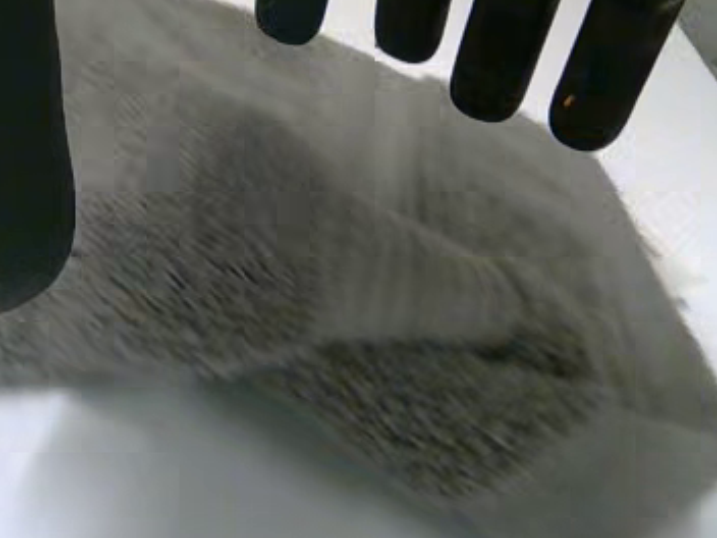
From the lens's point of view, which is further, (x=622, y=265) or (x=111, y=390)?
(x=622, y=265)

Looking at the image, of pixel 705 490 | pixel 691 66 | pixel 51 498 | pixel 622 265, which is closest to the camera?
pixel 51 498

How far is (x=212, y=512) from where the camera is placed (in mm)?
157

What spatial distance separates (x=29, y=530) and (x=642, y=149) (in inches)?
10.47

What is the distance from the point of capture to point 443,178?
265 mm

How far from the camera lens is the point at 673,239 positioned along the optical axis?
27.6 centimetres

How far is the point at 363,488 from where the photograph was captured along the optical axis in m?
0.171

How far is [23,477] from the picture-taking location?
0.497ft

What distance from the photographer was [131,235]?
0.667 ft

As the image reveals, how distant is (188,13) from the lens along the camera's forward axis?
1.054 feet

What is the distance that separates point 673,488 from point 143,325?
12.8 cm

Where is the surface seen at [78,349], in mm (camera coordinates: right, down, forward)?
(-62, 18, 176)

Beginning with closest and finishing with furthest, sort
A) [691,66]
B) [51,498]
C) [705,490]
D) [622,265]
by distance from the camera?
[51,498], [705,490], [622,265], [691,66]

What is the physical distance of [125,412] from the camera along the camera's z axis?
168 mm

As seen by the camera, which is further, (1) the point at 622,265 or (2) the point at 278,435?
(1) the point at 622,265

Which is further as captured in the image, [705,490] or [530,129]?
[530,129]

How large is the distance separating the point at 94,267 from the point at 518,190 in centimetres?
14.5

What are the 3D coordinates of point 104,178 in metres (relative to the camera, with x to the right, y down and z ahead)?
(-0.071, -0.025, 0.219)

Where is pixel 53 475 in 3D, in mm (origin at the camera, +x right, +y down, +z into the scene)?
(-59, 40, 153)

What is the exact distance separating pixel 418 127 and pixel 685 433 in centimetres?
13.5

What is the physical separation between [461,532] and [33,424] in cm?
9.0

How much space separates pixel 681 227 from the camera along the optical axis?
0.930ft

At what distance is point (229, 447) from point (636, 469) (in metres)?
0.094
